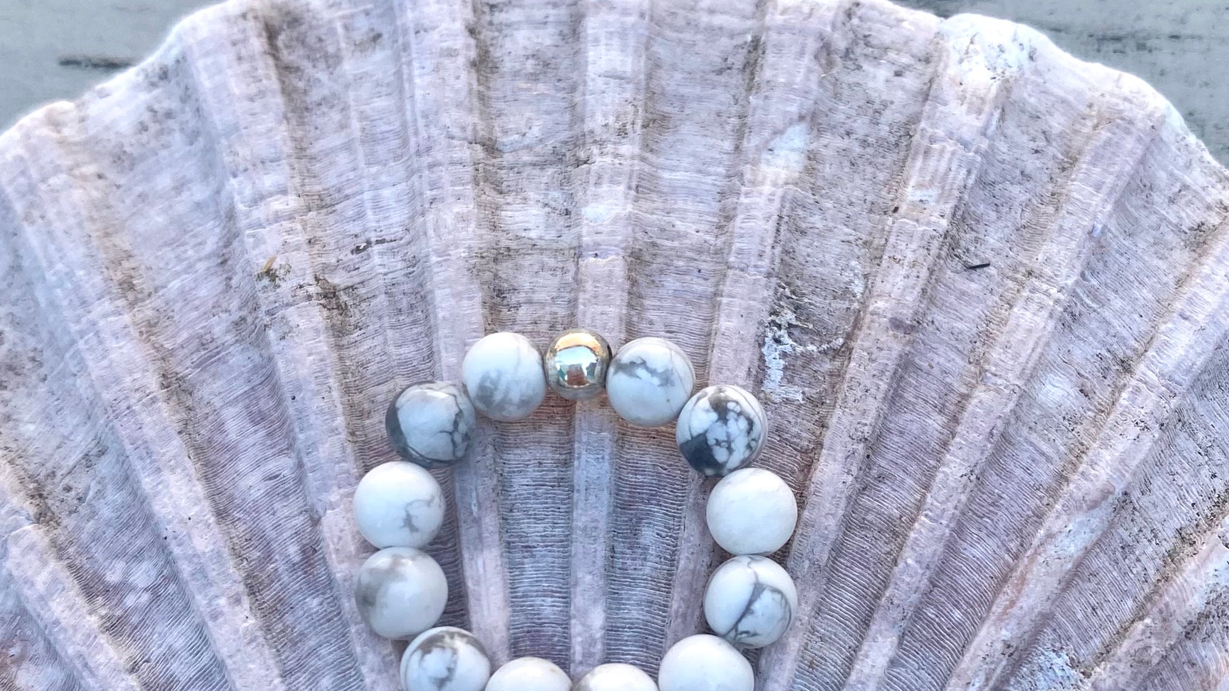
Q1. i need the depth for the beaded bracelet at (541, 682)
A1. The beaded bracelet at (541, 682) sits about 15.6 cm away.

